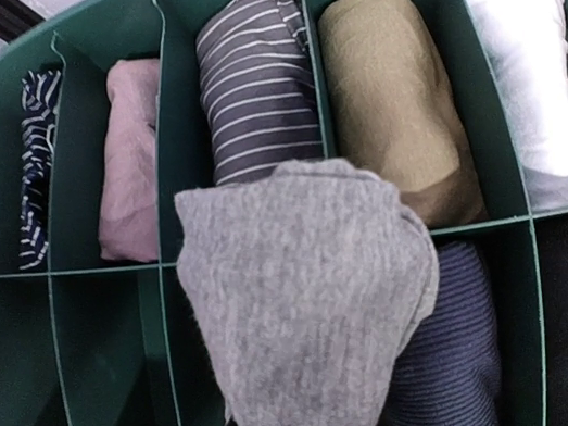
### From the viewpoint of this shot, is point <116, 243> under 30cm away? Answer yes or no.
yes

